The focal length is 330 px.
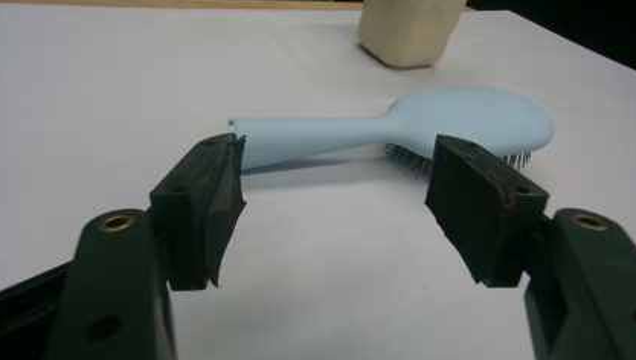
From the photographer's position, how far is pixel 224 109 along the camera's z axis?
0.815 feet

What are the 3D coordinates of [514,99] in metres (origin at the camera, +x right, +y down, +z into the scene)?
(0.145, -0.059, 0.242)

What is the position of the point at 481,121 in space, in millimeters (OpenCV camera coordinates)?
(109, -39, 220)

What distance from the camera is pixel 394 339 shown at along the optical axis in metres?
0.146

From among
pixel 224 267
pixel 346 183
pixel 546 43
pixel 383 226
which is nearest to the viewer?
pixel 224 267

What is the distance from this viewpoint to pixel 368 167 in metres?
0.229

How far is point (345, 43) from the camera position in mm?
384

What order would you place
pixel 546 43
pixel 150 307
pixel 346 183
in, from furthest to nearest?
pixel 546 43
pixel 346 183
pixel 150 307

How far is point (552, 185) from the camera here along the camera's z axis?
251 mm

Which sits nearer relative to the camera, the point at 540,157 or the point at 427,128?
the point at 427,128

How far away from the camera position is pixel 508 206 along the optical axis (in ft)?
0.248

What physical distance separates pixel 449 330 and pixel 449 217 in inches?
3.27

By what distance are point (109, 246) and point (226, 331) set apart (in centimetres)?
8.7

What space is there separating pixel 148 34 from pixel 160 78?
8.5 centimetres

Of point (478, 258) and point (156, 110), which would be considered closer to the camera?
point (478, 258)

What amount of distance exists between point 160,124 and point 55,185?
0.236 feet

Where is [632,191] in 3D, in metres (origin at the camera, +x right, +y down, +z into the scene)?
(0.253, 0.009, 0.264)

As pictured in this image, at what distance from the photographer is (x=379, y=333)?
0.146 m

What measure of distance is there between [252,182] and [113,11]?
283 mm

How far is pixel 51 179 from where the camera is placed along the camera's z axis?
17.6 cm

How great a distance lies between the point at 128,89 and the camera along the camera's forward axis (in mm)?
246

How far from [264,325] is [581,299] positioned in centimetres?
11.6

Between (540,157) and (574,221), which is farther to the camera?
(540,157)
